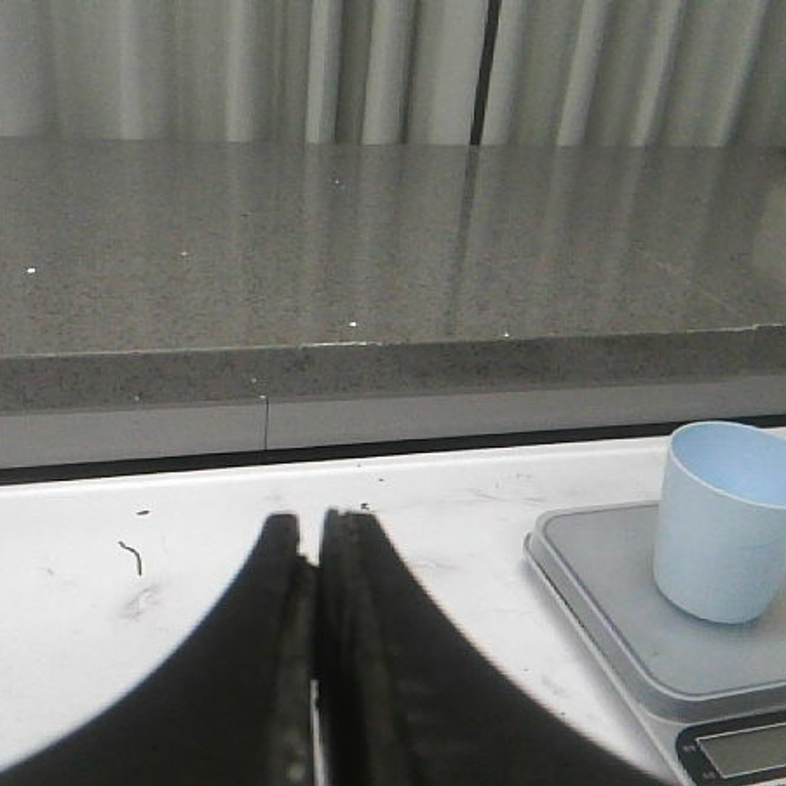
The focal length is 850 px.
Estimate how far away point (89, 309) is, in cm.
61.4
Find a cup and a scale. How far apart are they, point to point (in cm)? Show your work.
Cup: at (717, 492), depth ≈ 40.1 cm
Scale: at (760, 710), depth ≈ 41.3 cm
Offset in the image plane ≈ 10.9 cm
Depth offset = 41.3 - 40.1 = 1.2 cm
Distance = sqrt(offset in the image plane^2 + depth offset^2) = sqrt(10.9^2 + 1.2^2) = 11.0 cm
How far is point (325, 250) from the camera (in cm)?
75.9
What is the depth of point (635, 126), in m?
1.26
